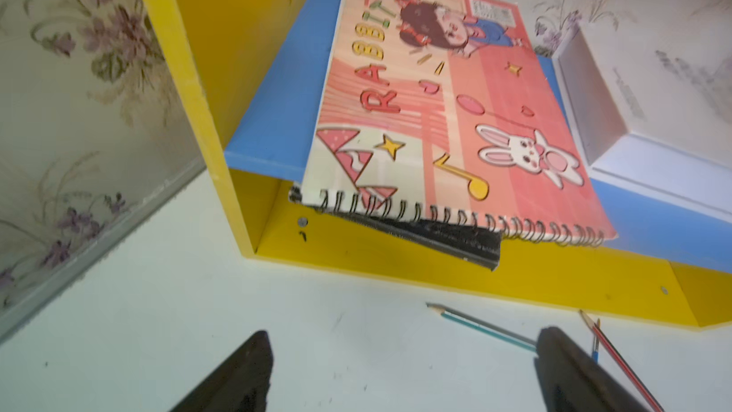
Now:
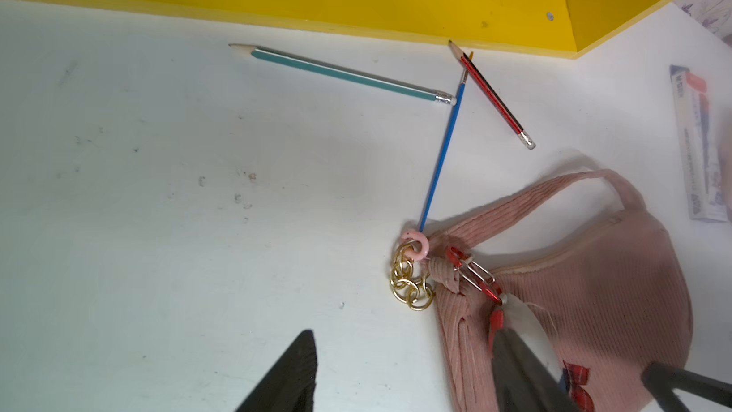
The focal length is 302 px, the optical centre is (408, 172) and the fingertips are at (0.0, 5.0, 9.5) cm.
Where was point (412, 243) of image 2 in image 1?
out of view
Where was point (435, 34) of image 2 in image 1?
[570, 305]
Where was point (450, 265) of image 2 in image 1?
out of view
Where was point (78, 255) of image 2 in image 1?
out of view
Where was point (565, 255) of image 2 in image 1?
out of view
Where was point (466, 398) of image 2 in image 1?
out of view
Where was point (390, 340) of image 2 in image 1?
out of view
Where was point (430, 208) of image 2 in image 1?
out of view
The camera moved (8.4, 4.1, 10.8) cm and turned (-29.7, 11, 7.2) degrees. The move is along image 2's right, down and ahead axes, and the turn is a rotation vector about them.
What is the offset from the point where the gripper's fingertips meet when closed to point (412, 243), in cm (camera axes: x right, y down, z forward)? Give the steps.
Same point in image 1: out of view, so can't triangulate
Depth ≈ 22.1 cm
Right of the camera ≈ 0.2 cm
Down from the camera ≈ 4.9 cm
Offset = (right, down, depth) - fingertips = (0.2, 4.9, 22.1) - (0.0, 5.0, 9.5) = (0.2, -0.1, 12.6) cm
Between the fingers? no
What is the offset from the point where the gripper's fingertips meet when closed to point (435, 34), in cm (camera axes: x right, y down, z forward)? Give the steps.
Same point in image 1: (570, 305)
Lens distortion: small, but non-square pixels can throw off triangulation
Depth ≈ 25.5 cm
Right of the camera ≈ 2.3 cm
Down from the camera ≈ -10.9 cm
Offset = (right, down, depth) - fingertips = (2.3, -10.9, 25.5) - (0.0, 5.0, 9.5) = (2.3, -15.9, 16.0) cm
Between the fingers? no
